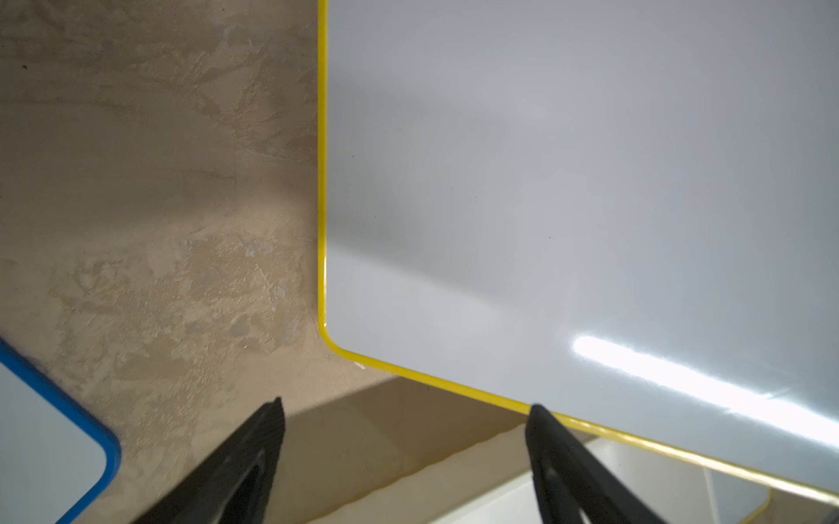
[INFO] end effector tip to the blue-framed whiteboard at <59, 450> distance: 22.2 centimeters
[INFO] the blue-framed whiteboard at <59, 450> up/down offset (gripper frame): down: 8.4 centimeters
